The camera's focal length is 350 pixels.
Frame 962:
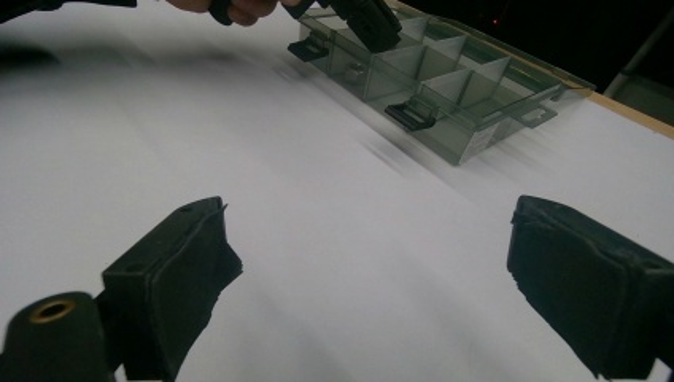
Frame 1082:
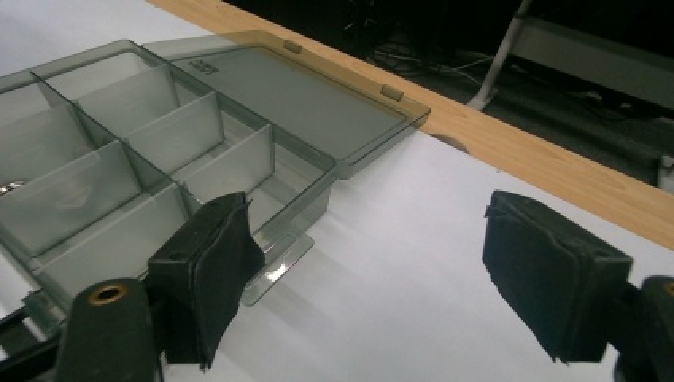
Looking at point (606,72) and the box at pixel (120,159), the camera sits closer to the box at pixel (120,159).
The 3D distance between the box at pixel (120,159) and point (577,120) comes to 1.87 metres.
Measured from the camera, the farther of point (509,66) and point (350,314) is point (509,66).
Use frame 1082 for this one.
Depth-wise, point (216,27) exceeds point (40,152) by 0.22 metres.
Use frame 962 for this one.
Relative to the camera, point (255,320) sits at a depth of 0.14 metres.
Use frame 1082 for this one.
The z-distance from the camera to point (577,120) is 1.56 metres.
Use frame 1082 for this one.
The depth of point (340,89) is 0.31 metres.
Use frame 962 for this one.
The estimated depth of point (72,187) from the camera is 0.18 metres.
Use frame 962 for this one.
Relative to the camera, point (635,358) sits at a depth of 0.06 metres.
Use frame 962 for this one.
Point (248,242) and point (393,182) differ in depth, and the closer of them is point (248,242).
